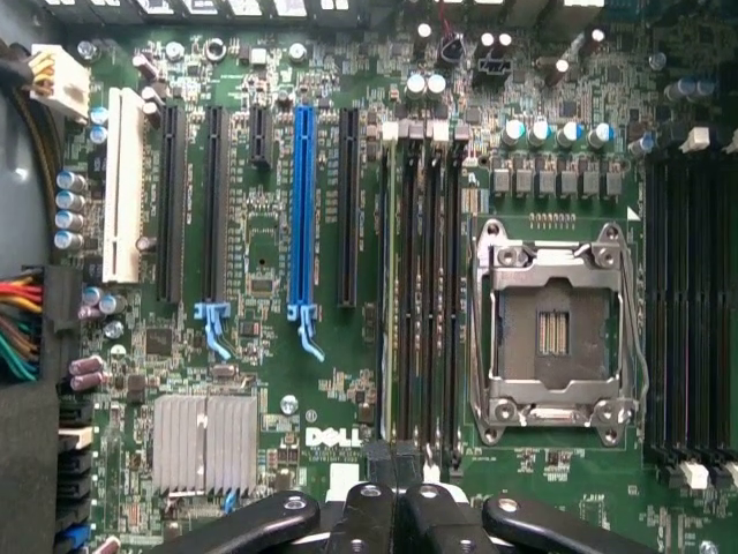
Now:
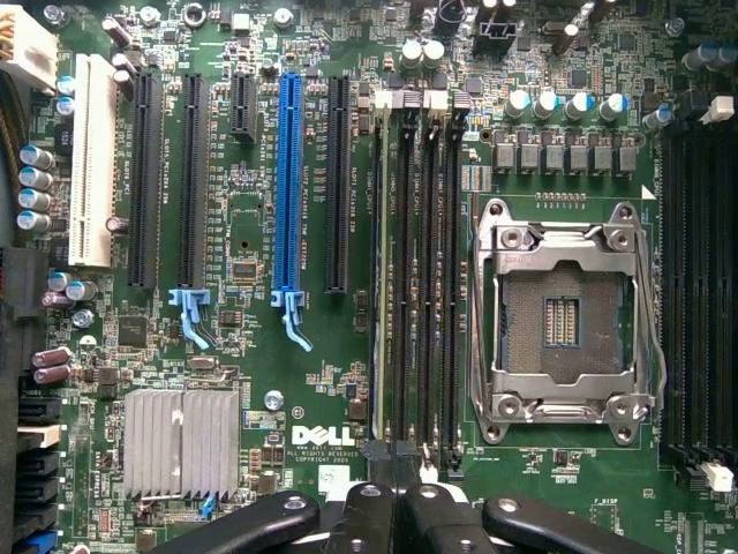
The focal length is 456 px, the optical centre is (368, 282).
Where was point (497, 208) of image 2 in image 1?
[494, 228]
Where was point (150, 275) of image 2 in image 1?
[175, 290]
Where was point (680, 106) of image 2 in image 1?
[662, 135]
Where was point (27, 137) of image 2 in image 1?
[61, 163]
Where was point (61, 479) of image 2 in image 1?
[94, 477]
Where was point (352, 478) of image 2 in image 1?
[361, 476]
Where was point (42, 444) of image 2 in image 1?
[77, 446]
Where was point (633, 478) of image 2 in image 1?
[619, 476]
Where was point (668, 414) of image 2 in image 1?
[650, 418]
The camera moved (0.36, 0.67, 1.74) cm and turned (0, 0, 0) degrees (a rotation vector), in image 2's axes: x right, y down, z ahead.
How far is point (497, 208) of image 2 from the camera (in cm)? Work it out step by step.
Same point in image 1: (494, 228)
Lens distortion: small
Without the rotation = (494, 228) rotated by (0, 0, 0) degrees = (494, 228)
Disparity in y = 228 - 208 = 20 px
Pixels from centre = 228 - 282 = -54 px
Depth = (focal length × move down - pixels from centre × move ahead) / disparity = (456 × 0.67 - (-54) × 1.74) / 20 = (305.52 - (-93.96)) / 20 = 399.48 / 20 = 20.0 cm
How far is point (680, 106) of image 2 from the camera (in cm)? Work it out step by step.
Same point in image 1: (662, 135)
Lens distortion: small
Without the rotation = (662, 135) rotated by (0, 0, 0) degrees = (662, 135)
Disparity in y = 135 - 106 = 29 px
Pixels from centre = 135 - 282 = -147 px
Depth = (focal length × move down - pixels from centre × move ahead) / disparity = (456 × 0.67 - (-147) × 1.74) / 29 = (305.52 - (-255.78)) / 29 = 561.3 / 29 = 19.4 cm
